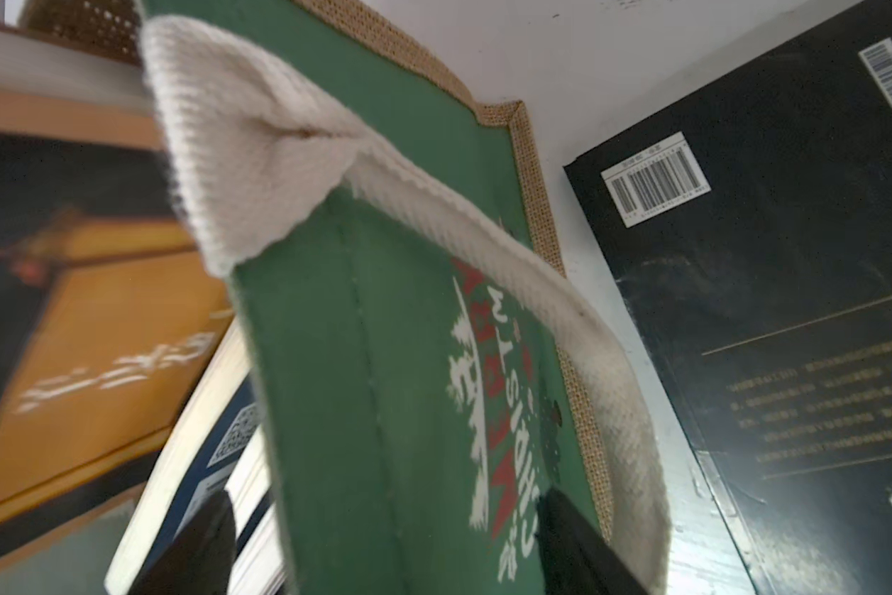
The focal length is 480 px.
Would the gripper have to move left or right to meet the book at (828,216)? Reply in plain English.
Measured against the claw, the book at (828,216) lies right.

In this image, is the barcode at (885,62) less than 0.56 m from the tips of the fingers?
yes

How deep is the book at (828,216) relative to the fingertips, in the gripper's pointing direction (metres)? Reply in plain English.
Ignoring sideways offset, the book at (828,216) is ahead of the fingertips along the approach axis by 0.121 m.

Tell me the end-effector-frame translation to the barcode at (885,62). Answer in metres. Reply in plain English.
In the end effector's own frame, reaching the barcode at (885,62) takes a move of 0.199 m right, 0.063 m up and 0.141 m forward.

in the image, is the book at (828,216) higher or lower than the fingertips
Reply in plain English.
In the image, the book at (828,216) appears higher than the fingertips.

